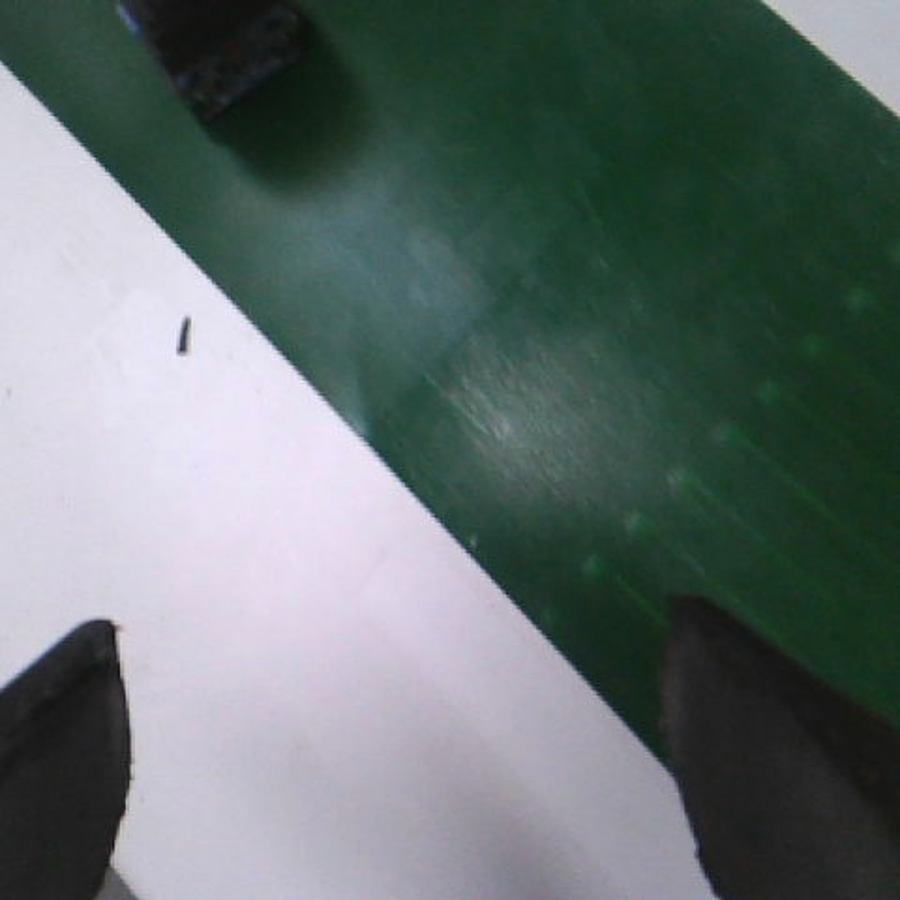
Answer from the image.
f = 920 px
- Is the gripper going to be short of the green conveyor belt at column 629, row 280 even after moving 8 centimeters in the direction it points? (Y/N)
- Y
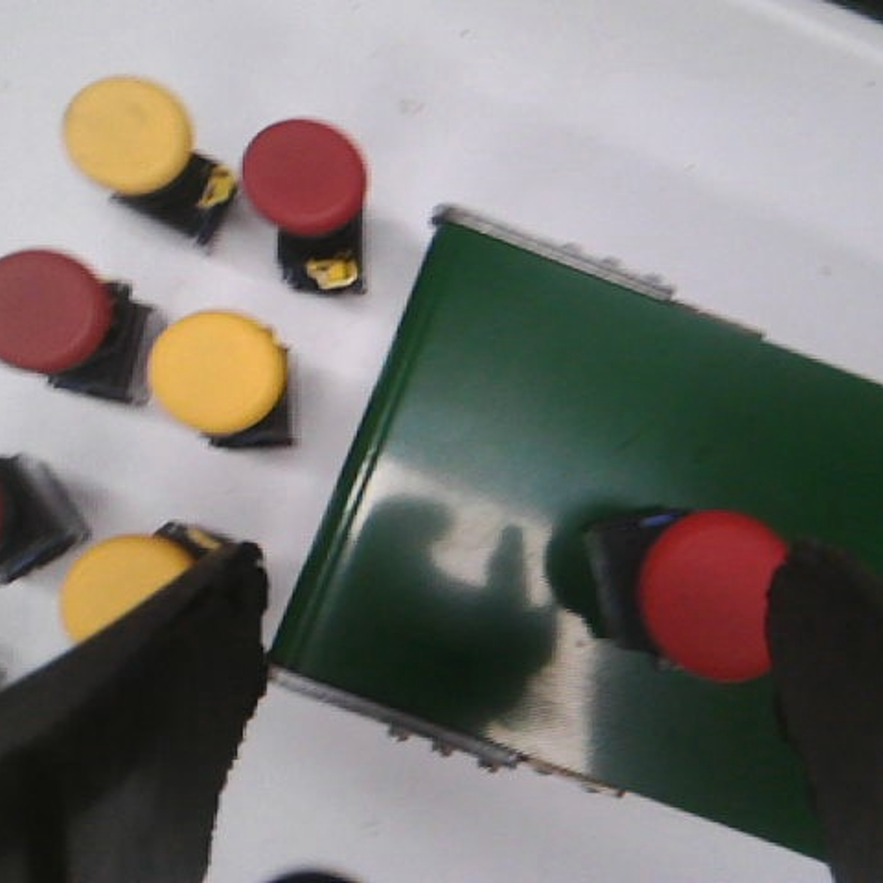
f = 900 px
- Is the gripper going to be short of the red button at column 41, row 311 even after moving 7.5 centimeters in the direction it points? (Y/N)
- Y
